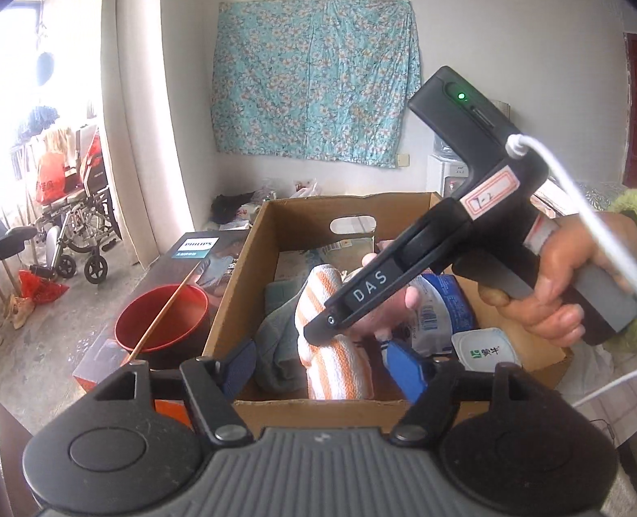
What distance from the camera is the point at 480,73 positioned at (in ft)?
5.236

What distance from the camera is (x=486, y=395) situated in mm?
76

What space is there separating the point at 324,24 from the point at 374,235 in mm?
1769

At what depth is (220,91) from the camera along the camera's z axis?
175.7cm

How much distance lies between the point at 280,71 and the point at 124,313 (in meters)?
1.832

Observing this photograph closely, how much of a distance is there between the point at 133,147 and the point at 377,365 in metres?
1.715

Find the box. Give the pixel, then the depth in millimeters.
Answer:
(253, 256), 403 millimeters

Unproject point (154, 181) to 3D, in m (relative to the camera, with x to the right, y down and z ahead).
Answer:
(-0.924, -0.444, 1.501)

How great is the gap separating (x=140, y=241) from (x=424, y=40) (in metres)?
2.184

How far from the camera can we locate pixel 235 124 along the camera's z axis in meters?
1.867

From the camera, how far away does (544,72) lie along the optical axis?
1483 millimetres

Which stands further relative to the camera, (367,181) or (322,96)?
(367,181)

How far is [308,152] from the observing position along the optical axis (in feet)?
6.530

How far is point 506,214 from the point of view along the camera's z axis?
0.135 meters

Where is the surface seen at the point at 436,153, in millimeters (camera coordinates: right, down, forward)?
(776, -701, 1825)

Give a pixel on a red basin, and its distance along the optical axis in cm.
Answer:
(162,317), 41.4 cm

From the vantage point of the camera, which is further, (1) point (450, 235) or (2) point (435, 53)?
(2) point (435, 53)

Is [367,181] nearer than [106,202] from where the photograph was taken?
No

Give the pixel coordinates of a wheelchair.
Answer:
[74,232]

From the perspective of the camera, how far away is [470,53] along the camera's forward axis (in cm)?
153.6
